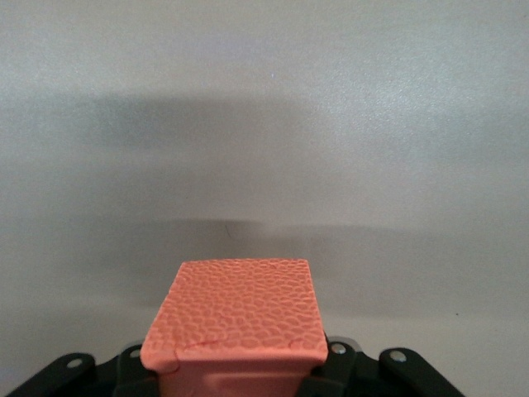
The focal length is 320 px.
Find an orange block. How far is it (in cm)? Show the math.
Position in the image: (235, 331)
Opposite edges: (150, 327), (321, 327)
Apparent span = 321 - 150 = 171 px
Physical span ≈ 5.7 cm
Depth = focal length * physical span / apparent span = 320 * 5.7 / 171 = 10.7 cm
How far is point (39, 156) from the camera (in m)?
0.216
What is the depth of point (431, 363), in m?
0.246
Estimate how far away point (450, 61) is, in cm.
19.0
